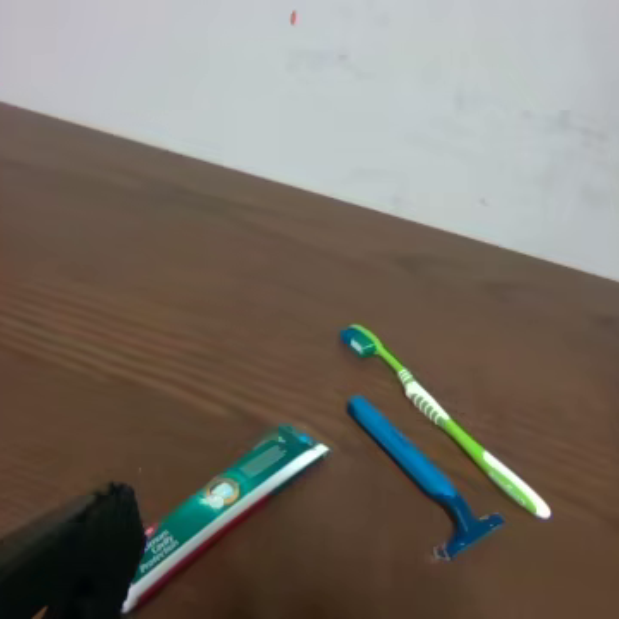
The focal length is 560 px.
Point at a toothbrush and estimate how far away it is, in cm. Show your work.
Pixel: (360, 337)
Endpoints: (348, 328), (549, 515)
Size in pixels = √((549 - 348)² + (515 - 328)²) = 275 px
True size ≈ 18.2 cm
Distance = focal length × true size / size in pixels = 560 × 18.2 / 275 = 37.1 cm
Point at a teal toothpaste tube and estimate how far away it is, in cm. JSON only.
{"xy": [288, 453], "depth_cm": 29.6}
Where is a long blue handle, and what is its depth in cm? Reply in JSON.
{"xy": [372, 420], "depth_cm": 33.3}
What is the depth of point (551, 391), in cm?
41.9
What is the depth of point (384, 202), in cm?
61.3
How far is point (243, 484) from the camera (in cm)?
26.8
